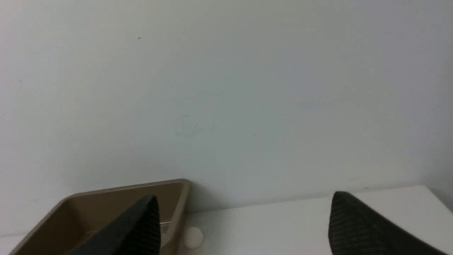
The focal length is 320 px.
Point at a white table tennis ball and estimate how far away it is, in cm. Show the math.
Pixel: (192, 238)
Endpoints: (183, 238), (203, 238)
Span in the image = 203 − 183 = 20 px
Physical span ≈ 3.9 cm
Distance from the camera = focal length × physical span / span in the image = 320 × 3.9 / 20 = 62.4 cm
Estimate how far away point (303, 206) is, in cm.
69.5
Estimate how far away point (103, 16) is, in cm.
59.8
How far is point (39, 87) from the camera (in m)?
0.655
